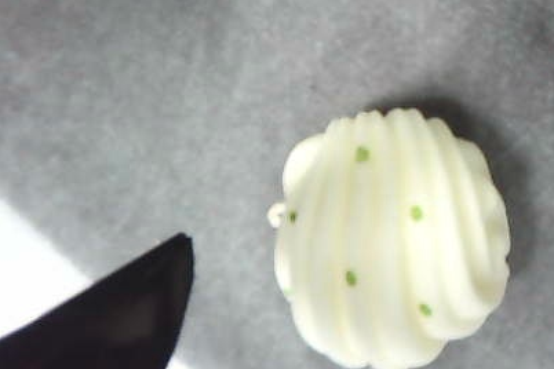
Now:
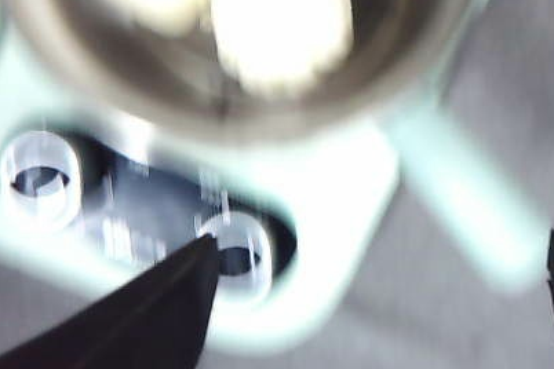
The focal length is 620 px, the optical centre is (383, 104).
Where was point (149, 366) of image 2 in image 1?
on the gripper
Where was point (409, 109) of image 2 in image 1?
out of view
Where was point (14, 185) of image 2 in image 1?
out of view
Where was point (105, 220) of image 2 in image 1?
out of view
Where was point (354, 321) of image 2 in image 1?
out of view
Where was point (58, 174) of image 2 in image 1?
out of view
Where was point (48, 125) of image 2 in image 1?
out of view
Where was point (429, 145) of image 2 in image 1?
out of view
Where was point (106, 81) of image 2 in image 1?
out of view
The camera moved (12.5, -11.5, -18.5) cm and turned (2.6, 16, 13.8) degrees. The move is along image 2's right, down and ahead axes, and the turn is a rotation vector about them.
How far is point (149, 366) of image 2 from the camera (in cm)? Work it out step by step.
Same point in image 1: it moves with the camera, so can't triangulate
Depth ≈ 9.3 cm
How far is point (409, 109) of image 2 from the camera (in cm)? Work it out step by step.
Same point in image 1: out of view, so can't triangulate
Depth ≈ 22.3 cm
